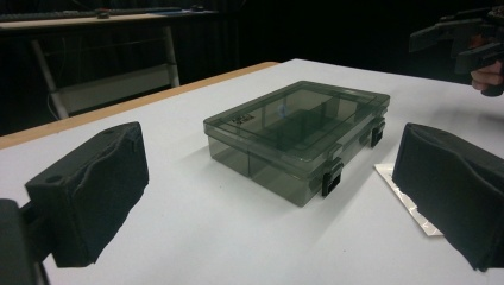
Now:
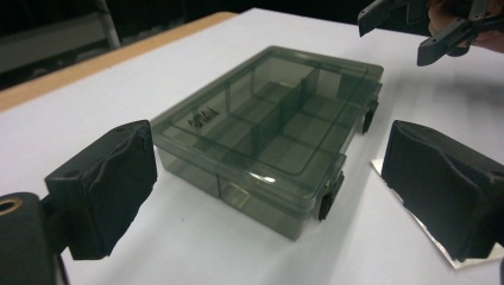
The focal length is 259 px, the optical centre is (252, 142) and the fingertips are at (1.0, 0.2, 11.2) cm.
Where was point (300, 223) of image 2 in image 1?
[304, 188]
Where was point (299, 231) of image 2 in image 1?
[304, 198]
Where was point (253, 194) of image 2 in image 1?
[271, 163]
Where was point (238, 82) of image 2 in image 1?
[272, 103]
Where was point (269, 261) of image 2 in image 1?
[277, 218]
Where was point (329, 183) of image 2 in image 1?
[327, 162]
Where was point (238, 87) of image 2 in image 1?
[272, 107]
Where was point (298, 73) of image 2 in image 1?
[321, 100]
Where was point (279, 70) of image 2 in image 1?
[307, 100]
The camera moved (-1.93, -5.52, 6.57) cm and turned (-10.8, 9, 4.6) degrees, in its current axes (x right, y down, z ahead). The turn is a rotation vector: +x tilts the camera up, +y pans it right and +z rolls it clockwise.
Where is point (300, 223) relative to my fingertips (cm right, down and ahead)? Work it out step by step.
Match in image 1: (304, 188)
Lens distortion: small
Corrected for the turn = (304, 188) rotated by (10.8, -9, -4.6) degrees = (264, 136)
Shift in y = 136 − 223 = -87 px
Pixels from centre = 136 − 142 = -6 px
Depth = (focal length × move down − pixels from centre × move ahead) / shift = (259 × (-5.52) − (-6) × 6.57) / (-87) = (-1429.68 − (-39.42)) / (-87) = -1390.26 / (-87) = 16.0 cm
Right of the camera = (x − centre x) × depth / focal length = (300 − 252) × 16.0 / 259 = 3.0 cm
Down from the camera = (y − centre y) × depth / focal length = (223 − 142) × 16.0 / 259 = 5.0 cm
Offset = (right, down, depth) − fingertips = (3.0, 5.0, 16.0) − (1.0, 0.2, 11.2) = (2.0, 4.8, 4.8) cm
Would the fingertips close on that exact spot? no
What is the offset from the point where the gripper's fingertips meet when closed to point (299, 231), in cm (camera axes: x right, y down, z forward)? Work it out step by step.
Match in image 1: (304, 198)
Lens distortion: small
Corrected for the turn = (304, 198) rotated by (10.8, -9, -4.6) degrees = (264, 145)
Shift in y = 145 − 231 = -86 px
Pixels from centre = 145 − 142 = 3 px
Depth = (focal length × move down − pixels from centre × move ahead) / shift = (259 × (-5.52) − 3 × 6.57) / (-86) = (-1429.68 − 19.71) / (-86) = -1449.39 / (-86) = 16.9 cm
Right of the camera = (x − centre x) × depth / focal length = (299 − 252) × 16.9 / 259 = 3.1 cm
Down from the camera = (y − centre y) × depth / focal length = (231 − 142) × 16.9 / 259 = 5.8 cm
Offset = (right, down, depth) − fingertips = (3.1, 5.8, 16.9) − (1.0, 0.2, 11.2) = (2.1, 5.6, 5.7) cm
Would the fingertips close on that exact spot? no
